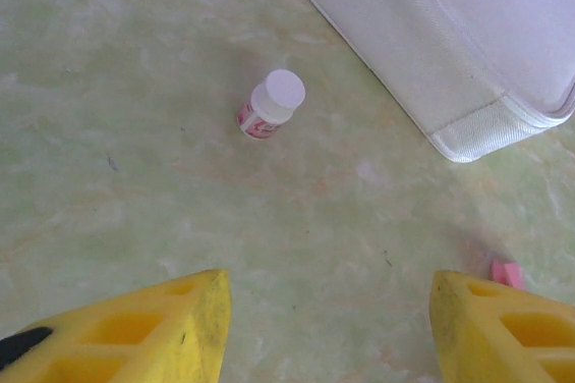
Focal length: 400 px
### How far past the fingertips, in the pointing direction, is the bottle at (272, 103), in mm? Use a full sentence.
Moving straight along its axis, the tool tip reaches the level of the bottle at (272, 103) after 143 millimeters.

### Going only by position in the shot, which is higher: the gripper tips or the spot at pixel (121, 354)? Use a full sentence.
In the shot, the gripper tips appear higher than the spot at pixel (121, 354).

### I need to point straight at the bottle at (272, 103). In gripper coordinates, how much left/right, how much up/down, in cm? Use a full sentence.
To center the bottle at (272, 103) on the tool axis, the gripper moves 3.5 centimeters left and 2.1 centimeters down.

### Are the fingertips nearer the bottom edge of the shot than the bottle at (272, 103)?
Yes.

